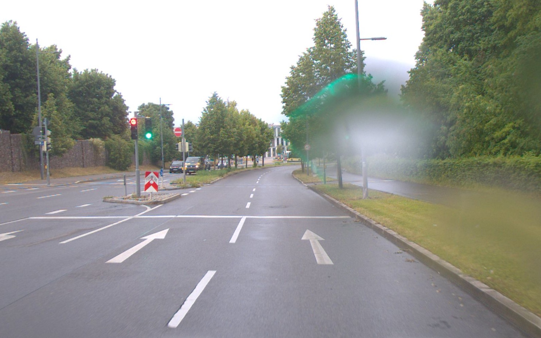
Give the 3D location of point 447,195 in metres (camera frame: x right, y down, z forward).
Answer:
(6.06, 0.88, 19.90)

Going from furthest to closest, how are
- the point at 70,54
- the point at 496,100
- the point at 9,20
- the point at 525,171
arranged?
the point at 70,54 → the point at 9,20 → the point at 496,100 → the point at 525,171

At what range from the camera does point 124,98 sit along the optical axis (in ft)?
262

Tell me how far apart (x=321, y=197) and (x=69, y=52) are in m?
56.5

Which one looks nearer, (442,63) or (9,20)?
(442,63)

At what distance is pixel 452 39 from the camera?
38901 millimetres

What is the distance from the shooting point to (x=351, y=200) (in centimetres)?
2086

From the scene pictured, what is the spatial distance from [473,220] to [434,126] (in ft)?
84.3

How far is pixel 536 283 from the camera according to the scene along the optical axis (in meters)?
6.45

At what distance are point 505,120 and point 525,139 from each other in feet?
6.01

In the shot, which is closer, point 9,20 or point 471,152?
point 471,152

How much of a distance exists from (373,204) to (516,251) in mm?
9760

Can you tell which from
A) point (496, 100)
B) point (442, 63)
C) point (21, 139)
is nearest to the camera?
point (496, 100)

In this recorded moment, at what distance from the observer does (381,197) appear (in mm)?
21712

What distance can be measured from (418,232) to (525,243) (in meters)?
2.58

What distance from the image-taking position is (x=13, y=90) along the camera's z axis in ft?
180

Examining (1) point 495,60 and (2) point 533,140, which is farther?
(1) point 495,60

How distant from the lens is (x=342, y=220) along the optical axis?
50.1 feet

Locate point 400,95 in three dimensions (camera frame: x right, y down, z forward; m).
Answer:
(10.38, -5.56, 46.39)

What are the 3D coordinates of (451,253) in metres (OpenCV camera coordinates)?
(2.73, 1.22, 8.76)

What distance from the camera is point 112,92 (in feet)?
258

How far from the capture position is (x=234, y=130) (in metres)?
60.3

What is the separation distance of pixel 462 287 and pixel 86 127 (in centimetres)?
7300
